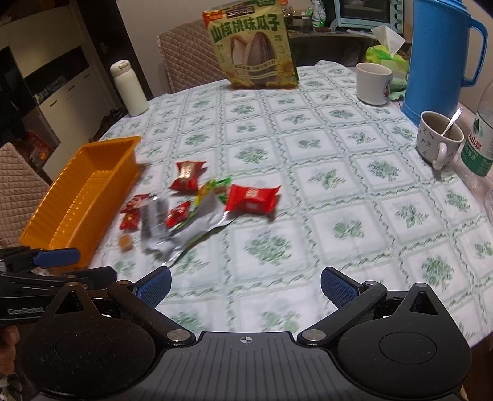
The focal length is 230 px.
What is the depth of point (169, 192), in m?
0.359
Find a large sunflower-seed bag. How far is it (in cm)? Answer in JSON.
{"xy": [256, 46], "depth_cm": 43.6}
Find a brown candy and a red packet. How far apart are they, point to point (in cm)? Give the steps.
Brown candy: pixel (125, 242), depth ≈ 30.2 cm
Red packet: pixel (251, 199), depth ≈ 28.3 cm
Offset in the image plane ≈ 19.1 cm
Depth offset = 30.2 − 28.3 = 1.9 cm
Total distance = √(offset in the image plane² + depth offset²) = √(19.1² + 1.9²) = 19.2 cm
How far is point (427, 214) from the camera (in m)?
0.244
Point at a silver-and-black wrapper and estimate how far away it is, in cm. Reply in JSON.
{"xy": [157, 222], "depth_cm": 29.5}
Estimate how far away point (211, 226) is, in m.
0.293
